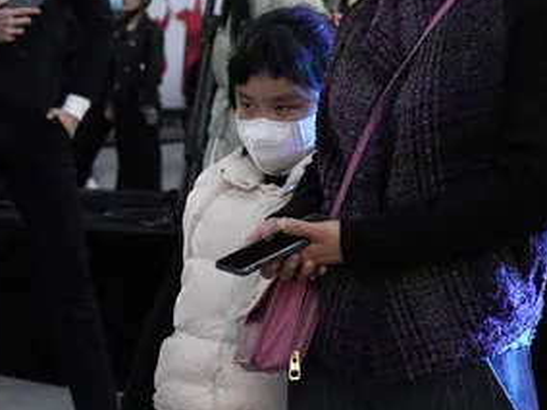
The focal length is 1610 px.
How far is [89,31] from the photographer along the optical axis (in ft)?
16.6

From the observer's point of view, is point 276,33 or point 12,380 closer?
point 276,33

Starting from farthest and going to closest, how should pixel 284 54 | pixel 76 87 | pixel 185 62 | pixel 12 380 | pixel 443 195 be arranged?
1. pixel 185 62
2. pixel 12 380
3. pixel 76 87
4. pixel 284 54
5. pixel 443 195

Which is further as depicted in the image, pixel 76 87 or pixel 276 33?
pixel 76 87

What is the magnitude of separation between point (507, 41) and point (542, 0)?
0.08 metres

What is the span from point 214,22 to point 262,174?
3265 mm

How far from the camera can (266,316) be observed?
2.37m

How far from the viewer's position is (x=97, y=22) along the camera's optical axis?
16.5 feet

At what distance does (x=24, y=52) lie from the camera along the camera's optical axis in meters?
4.87

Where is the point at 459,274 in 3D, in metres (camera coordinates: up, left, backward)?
(-0.10, -0.26, -2.27)

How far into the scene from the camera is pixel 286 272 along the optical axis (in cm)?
225

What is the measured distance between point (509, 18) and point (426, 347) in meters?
0.47

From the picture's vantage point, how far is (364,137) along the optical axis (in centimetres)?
229

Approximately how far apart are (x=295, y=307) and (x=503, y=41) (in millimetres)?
486

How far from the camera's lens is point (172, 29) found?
1741 cm

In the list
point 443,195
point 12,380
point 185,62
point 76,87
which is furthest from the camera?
point 185,62

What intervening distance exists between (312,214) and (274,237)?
155 millimetres

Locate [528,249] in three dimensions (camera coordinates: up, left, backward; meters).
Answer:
(-0.07, -0.37, -2.35)

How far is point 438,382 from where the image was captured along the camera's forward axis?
2.25 m

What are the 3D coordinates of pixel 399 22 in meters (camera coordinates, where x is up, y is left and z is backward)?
(0.27, -0.18, -2.32)

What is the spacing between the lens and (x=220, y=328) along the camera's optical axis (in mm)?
2653

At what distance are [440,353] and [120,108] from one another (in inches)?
357
